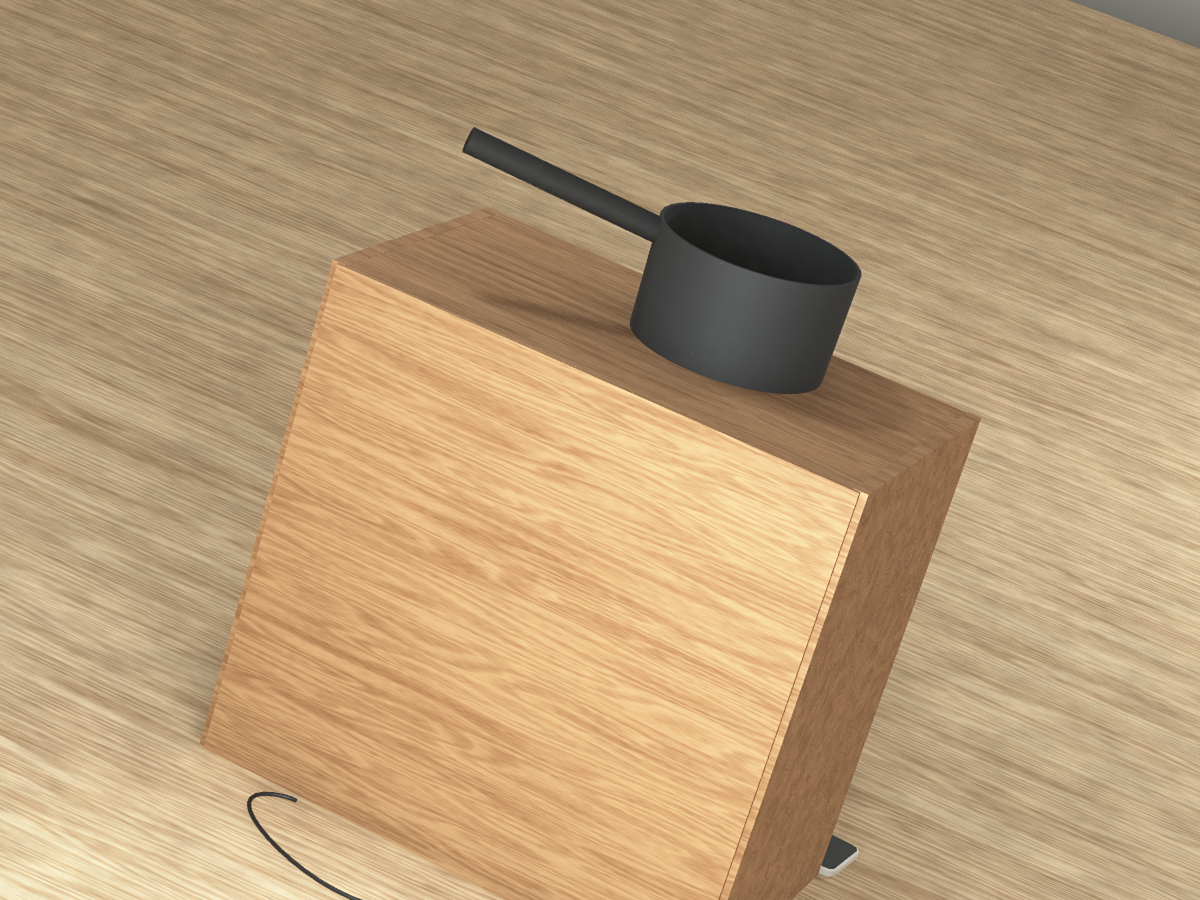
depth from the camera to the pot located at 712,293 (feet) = 8
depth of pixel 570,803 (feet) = 8
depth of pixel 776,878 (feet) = 9
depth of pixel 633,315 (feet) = 9
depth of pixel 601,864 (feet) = 8
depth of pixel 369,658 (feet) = 9
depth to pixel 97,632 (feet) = 9
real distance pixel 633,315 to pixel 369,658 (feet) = 1
